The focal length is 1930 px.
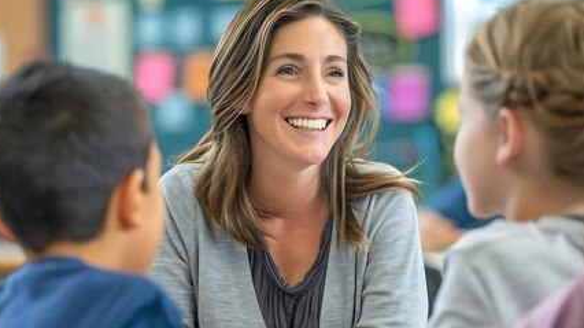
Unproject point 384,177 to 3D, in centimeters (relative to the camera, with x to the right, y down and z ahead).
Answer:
(17, 3, 357)

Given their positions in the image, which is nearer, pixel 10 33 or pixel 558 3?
pixel 558 3

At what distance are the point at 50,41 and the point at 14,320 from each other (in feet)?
24.5

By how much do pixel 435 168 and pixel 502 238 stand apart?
18.4 ft

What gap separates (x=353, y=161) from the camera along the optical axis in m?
3.68

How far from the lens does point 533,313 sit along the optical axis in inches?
70.8

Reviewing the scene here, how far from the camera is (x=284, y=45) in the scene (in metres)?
3.48

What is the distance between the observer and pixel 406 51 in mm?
7979

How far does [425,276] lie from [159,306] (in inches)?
67.2

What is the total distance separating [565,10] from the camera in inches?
88.4

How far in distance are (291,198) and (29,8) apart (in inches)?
237

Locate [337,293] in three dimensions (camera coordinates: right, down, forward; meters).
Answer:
(0.08, 0.23, 3.38)

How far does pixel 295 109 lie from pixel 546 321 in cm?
177

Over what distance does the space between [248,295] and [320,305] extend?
125 millimetres

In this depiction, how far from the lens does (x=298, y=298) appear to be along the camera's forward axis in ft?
11.1

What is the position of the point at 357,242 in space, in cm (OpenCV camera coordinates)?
(12, 14, 341)

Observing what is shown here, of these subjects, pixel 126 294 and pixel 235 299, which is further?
pixel 235 299

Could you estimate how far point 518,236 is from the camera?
2154 millimetres

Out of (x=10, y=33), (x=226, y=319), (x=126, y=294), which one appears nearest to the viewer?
(x=126, y=294)

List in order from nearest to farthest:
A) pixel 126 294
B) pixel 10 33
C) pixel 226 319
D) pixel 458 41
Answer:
pixel 126 294 → pixel 226 319 → pixel 458 41 → pixel 10 33

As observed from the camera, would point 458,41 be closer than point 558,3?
No

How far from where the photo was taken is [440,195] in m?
6.52

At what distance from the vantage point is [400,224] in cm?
347
